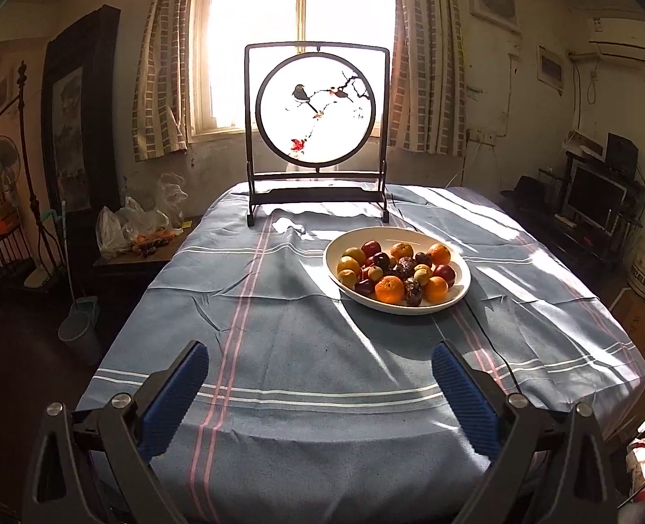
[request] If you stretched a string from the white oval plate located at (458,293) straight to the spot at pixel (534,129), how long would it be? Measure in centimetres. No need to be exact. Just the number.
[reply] 161
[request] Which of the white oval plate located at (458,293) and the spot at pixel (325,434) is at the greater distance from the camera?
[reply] white oval plate located at (458,293)
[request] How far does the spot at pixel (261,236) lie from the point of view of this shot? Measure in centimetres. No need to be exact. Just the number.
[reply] 59
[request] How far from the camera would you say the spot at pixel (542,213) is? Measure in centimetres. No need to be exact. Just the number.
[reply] 107
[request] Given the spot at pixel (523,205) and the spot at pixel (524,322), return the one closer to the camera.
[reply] spot at pixel (524,322)
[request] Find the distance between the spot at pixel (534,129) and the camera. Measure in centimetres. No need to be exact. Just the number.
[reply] 117
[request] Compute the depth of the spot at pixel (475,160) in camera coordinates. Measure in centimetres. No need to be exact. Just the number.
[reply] 131
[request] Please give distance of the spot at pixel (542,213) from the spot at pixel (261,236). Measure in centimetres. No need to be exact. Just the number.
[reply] 137
